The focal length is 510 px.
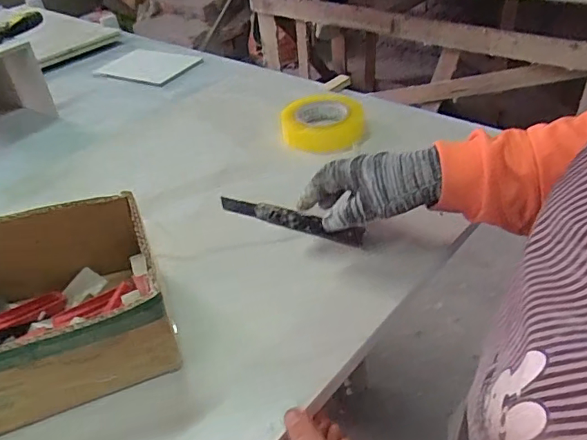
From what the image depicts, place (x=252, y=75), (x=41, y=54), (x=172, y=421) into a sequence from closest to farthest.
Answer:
(x=172, y=421)
(x=252, y=75)
(x=41, y=54)

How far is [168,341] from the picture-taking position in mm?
434

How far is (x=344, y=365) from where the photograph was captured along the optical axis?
45.3 centimetres

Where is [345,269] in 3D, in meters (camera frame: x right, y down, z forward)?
(0.056, 0.053, 0.549)

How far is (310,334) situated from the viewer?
0.485 meters

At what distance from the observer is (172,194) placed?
68.9cm

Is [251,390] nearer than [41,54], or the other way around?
[251,390]

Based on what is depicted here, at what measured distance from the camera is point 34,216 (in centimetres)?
46.6

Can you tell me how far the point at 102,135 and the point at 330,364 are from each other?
63.4 centimetres

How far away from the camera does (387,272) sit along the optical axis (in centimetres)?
54.5

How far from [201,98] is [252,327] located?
551 mm

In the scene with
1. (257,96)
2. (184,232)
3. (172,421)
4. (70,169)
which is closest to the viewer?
(172,421)

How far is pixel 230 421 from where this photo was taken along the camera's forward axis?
420 mm

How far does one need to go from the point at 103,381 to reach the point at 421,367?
3.849 feet

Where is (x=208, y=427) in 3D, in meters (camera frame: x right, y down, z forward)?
(-0.070, 0.172, 0.419)

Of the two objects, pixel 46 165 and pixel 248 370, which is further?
pixel 46 165

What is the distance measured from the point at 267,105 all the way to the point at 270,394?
544 mm

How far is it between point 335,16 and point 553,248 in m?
2.021

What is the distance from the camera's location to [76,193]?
732 millimetres

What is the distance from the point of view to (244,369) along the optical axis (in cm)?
45.7

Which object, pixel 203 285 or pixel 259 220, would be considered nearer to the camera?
pixel 203 285

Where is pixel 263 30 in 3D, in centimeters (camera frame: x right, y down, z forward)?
(-14.8, -93.5, 249.4)

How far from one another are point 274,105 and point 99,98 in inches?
15.45
